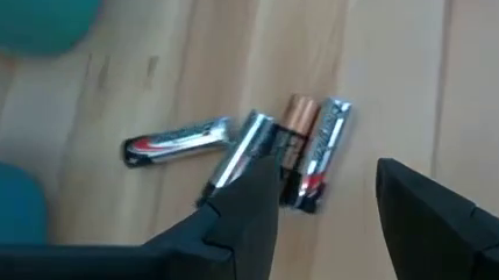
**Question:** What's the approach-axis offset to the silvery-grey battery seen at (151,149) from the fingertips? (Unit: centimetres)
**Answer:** 5.4

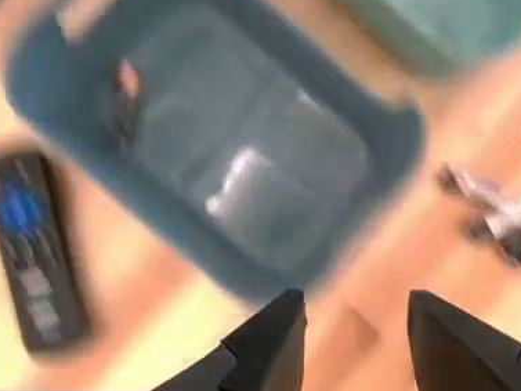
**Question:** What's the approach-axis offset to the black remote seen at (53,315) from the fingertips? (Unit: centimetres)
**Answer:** 15.2

